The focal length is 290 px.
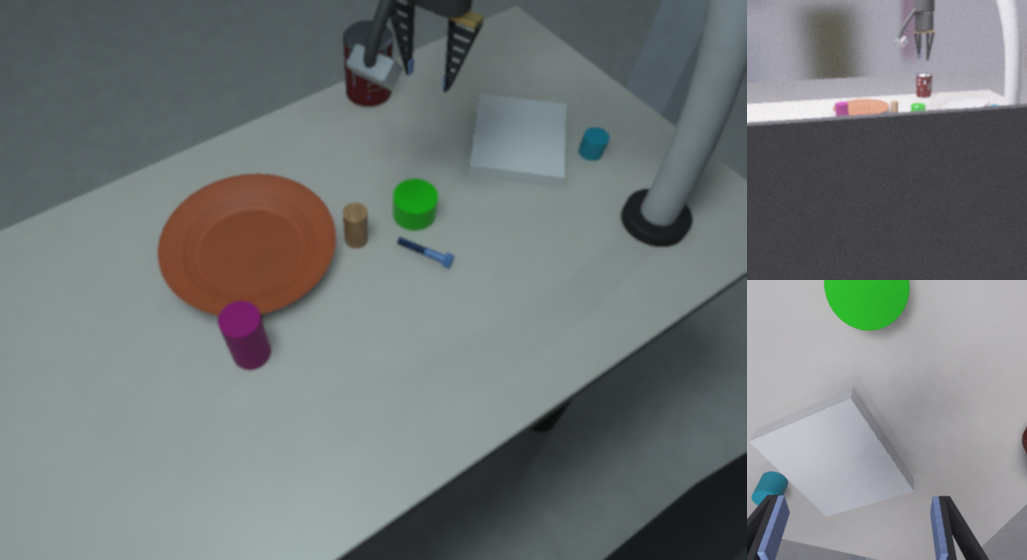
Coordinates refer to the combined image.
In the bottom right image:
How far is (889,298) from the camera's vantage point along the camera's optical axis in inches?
8.26

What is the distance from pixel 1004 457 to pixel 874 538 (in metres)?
0.253

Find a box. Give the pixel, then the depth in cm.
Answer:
[835,454], 32.8 cm

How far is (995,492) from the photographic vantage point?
39.2 centimetres

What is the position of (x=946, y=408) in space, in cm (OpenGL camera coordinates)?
(6.5, 1.2, -31.4)

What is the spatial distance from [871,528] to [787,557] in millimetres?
1852

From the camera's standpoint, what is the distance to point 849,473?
34.6 cm

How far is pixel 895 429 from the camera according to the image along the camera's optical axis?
13.16 inches

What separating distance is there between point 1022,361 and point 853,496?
0.825 feet

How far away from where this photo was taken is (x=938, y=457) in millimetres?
358

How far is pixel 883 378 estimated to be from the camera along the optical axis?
0.294 meters

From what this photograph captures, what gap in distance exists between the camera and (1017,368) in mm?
282

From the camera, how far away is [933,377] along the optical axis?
0.291 meters

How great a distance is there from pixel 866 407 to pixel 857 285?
135 millimetres

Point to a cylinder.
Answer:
[867,301]

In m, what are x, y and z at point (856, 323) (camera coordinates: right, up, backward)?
(-0.024, 0.074, -0.222)
